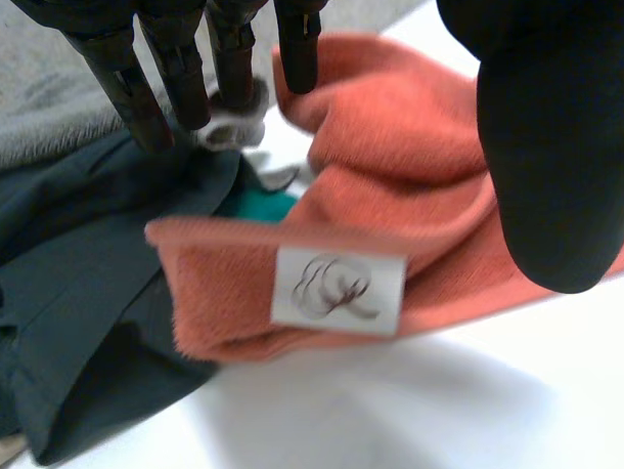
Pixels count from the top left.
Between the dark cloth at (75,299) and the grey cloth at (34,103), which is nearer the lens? The closer one is the dark cloth.
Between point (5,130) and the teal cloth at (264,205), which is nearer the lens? The closer one is point (5,130).
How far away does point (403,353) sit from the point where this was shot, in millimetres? 161mm or so.
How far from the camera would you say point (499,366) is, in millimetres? Point (499,366) sits about 140mm away.
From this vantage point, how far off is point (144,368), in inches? About 7.8in from the camera.
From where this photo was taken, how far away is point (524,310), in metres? That's 0.153m.
